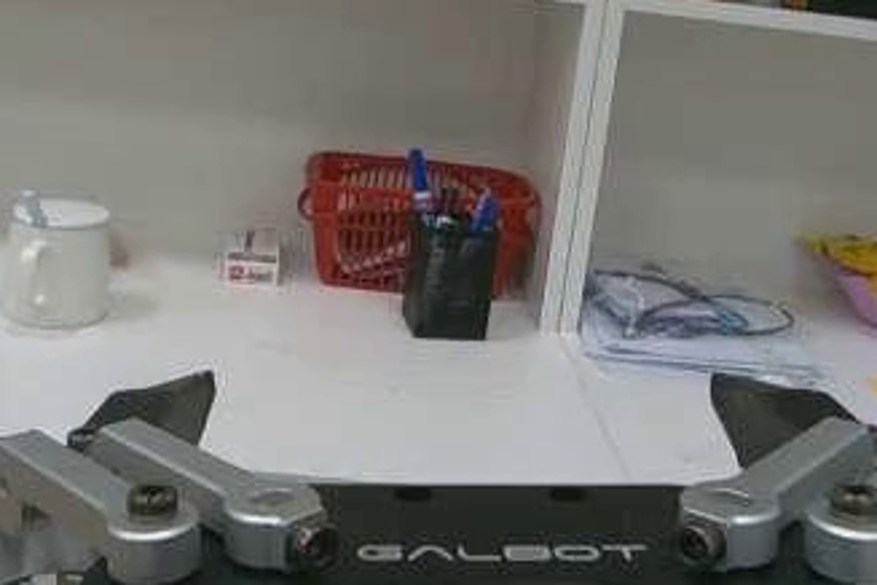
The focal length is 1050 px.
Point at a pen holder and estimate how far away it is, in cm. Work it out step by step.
Position in the image: (454, 258)
Endpoints: (408, 274), (491, 283)
Apparent size = sqrt((491 - 408)**2 + (283 - 274)**2) = 83 px
Actual size ~ 8.0 cm
Distance = focal length * actual size / apparent size = 1050 * 8.0 / 83 = 101.2 cm
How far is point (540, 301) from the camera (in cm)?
107.4
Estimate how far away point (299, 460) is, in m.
0.74
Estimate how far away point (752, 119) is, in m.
1.29
